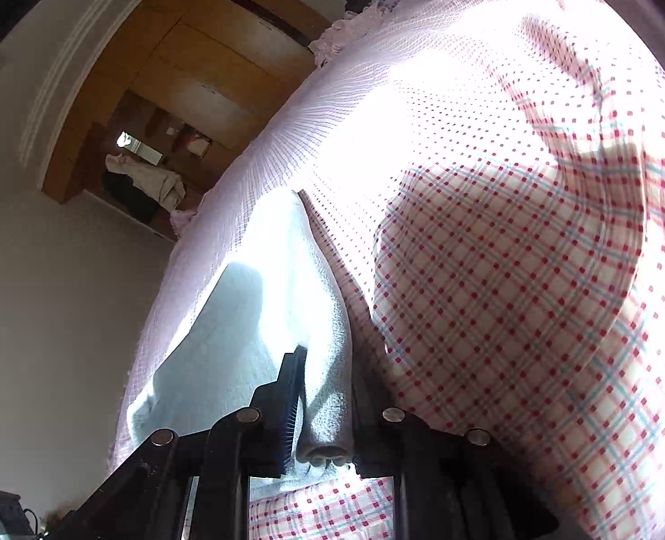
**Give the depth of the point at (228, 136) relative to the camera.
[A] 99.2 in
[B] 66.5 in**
A

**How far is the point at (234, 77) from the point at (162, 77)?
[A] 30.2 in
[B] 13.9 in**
A

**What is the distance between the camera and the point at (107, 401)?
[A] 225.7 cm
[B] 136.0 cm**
B

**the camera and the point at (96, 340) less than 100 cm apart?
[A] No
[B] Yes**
A

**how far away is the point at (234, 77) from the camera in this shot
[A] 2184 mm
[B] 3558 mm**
A

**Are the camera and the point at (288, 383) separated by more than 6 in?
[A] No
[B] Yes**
A

